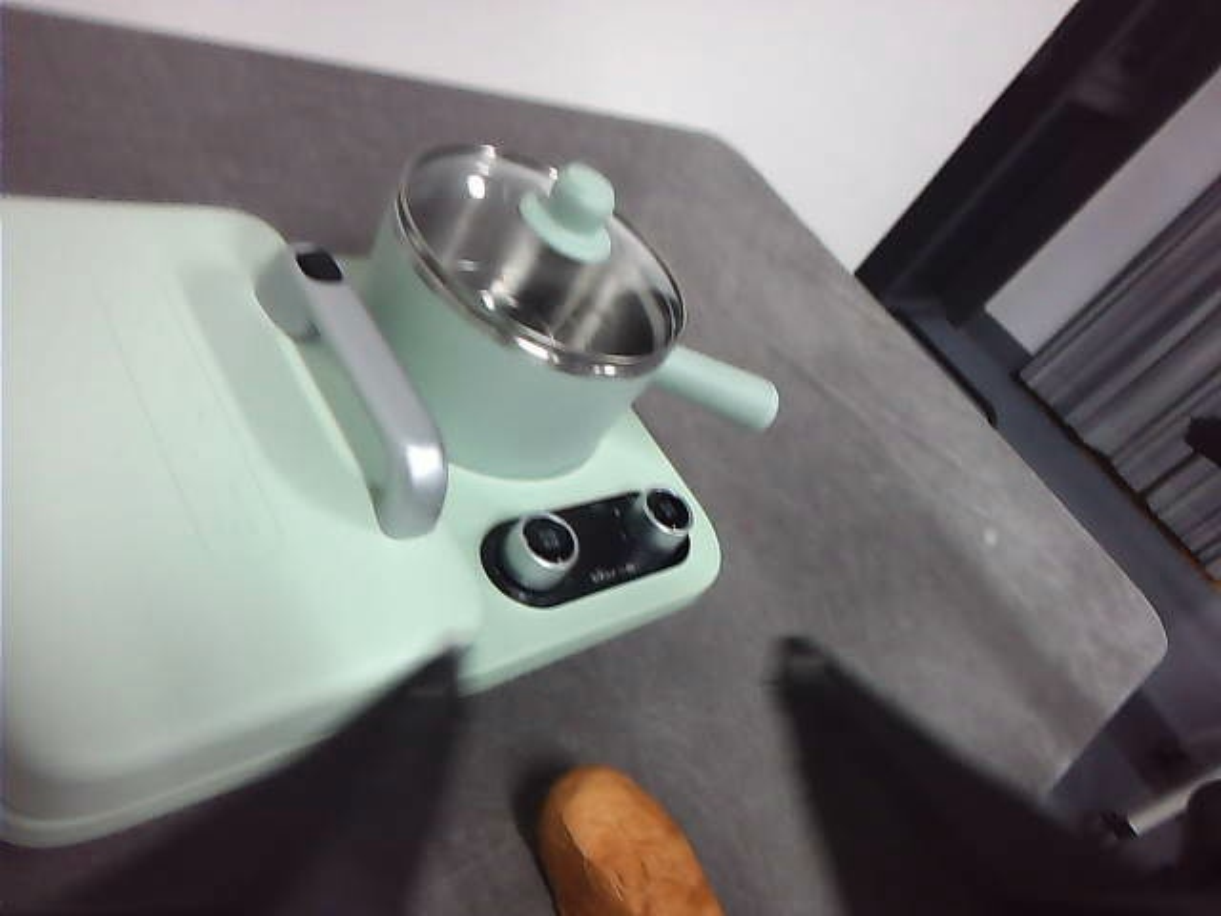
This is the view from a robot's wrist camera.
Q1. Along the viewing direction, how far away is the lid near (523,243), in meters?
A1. It's roughly 0.409 m from the lens.

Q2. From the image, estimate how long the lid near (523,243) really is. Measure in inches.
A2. That's around 6.0 in.

